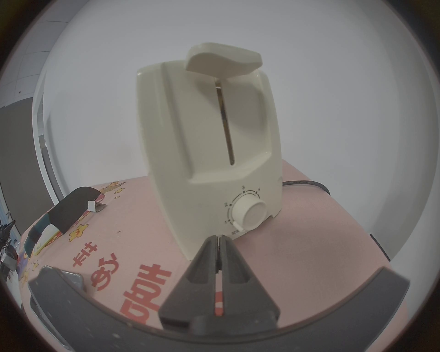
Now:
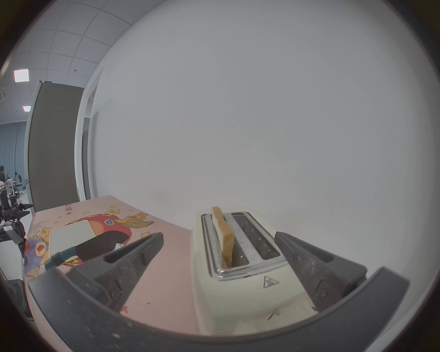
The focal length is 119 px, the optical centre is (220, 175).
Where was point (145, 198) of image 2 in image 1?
[112, 164]
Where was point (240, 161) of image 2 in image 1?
hidden
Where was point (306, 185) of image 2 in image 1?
hidden
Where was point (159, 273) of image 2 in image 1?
[131, 205]
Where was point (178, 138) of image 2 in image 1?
[129, 87]
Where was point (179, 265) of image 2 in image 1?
[151, 193]
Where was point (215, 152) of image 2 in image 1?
hidden
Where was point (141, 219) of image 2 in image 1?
[113, 185]
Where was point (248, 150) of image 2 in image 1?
hidden
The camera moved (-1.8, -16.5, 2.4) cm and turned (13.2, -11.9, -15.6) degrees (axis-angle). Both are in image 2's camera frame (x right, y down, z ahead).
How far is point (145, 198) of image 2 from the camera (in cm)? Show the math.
In image 1: (112, 164)
Lens distortion: too large to triangulate
Depth ≈ 50.4 cm
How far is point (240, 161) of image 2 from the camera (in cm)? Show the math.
In image 1: hidden, so can't triangulate
Depth ≈ 32.4 cm
